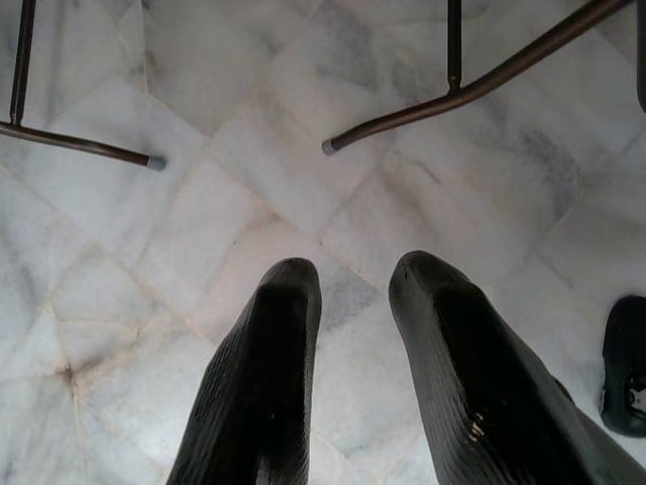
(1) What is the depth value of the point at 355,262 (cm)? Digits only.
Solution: 66
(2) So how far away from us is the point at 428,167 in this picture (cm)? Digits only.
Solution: 66
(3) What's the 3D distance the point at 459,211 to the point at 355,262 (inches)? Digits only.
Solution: 7
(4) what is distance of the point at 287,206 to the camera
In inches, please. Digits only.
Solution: 27
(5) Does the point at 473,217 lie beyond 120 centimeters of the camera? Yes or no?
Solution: no
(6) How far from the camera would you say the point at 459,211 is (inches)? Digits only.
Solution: 25
